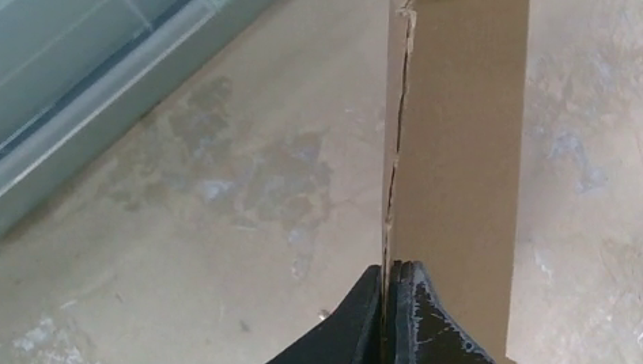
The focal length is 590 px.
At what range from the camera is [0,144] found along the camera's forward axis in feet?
1.20

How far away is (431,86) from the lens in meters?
0.18

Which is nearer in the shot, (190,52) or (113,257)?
(190,52)

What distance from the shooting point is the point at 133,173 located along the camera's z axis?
18.95 inches

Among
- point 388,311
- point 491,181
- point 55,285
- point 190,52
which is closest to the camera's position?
point 388,311

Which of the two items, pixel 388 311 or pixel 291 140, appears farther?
pixel 291 140

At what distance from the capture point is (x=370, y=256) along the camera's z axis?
462 millimetres

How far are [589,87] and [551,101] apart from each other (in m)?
0.04

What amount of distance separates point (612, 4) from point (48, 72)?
1.435 ft

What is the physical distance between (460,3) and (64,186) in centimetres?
38.5

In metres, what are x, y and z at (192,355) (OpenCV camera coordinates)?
(-0.093, 0.129, 0.459)

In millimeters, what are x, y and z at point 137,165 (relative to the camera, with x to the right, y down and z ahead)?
(-138, -13, 482)

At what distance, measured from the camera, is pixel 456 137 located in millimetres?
189

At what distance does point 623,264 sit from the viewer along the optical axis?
1.476 ft

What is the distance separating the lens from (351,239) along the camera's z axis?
0.47 m

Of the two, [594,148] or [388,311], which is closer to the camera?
[388,311]

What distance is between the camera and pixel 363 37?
488 mm

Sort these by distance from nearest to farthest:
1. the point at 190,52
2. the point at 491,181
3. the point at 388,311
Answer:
the point at 388,311
the point at 491,181
the point at 190,52

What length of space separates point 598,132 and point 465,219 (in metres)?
0.33

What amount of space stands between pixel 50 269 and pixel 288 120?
20.7cm

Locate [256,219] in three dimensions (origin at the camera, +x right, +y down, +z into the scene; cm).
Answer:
(-4.8, 2.9, 47.1)

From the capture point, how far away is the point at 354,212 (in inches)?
18.42

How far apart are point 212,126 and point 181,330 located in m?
0.16
